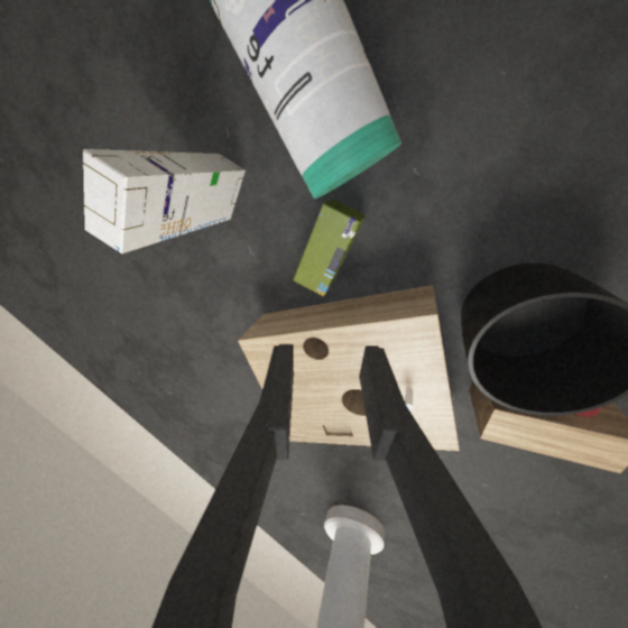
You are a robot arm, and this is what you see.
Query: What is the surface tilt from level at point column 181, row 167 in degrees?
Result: About 90°.
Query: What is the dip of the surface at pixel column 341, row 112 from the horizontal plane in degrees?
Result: About 21°.
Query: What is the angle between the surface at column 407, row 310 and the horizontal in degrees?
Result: About 90°.
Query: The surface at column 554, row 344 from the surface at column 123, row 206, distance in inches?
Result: About 12 in.
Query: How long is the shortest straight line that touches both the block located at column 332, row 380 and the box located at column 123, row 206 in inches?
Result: About 4 in.
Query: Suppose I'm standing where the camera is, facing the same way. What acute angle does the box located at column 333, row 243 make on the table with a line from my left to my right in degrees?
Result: About 68°.
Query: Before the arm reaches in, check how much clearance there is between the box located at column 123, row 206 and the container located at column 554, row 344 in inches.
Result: About 8 in.
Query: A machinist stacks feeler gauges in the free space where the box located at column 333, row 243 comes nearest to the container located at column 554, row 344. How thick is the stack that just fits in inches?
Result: About 4 in.
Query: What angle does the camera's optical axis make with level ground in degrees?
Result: About 56°.
